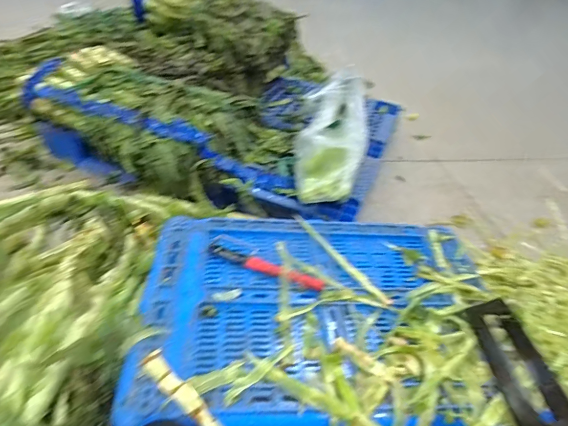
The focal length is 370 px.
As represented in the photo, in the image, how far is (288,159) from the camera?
127.5 cm

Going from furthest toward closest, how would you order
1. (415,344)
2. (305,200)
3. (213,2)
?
(213,2), (305,200), (415,344)

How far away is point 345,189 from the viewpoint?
44.63 inches

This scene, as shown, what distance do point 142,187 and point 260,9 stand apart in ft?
3.22

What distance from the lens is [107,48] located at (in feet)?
4.85

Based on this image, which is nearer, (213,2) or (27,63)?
(213,2)

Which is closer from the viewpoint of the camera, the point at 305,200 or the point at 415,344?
the point at 415,344

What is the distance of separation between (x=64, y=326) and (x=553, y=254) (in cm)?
149.1

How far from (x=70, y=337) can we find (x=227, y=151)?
0.77 meters

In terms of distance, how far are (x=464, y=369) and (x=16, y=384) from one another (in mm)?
657

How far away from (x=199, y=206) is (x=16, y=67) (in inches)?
52.60

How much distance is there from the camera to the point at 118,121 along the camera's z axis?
119.6 centimetres

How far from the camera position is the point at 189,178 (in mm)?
1148

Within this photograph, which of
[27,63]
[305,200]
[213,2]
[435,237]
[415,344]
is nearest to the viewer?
[415,344]

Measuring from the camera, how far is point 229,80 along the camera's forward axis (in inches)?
54.11

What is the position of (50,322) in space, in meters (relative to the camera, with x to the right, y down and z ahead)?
(-0.403, 0.189, 0.644)

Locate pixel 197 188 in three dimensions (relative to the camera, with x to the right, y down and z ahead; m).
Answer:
(-0.270, -0.077, 1.162)

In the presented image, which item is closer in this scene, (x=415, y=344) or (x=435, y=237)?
(x=415, y=344)

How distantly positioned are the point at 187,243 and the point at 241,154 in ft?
2.22

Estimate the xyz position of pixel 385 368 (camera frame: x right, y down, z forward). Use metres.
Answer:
(0.141, 0.215, 0.517)

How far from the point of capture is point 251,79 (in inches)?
63.75

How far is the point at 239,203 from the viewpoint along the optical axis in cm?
118.8

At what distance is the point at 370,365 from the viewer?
52.3 cm
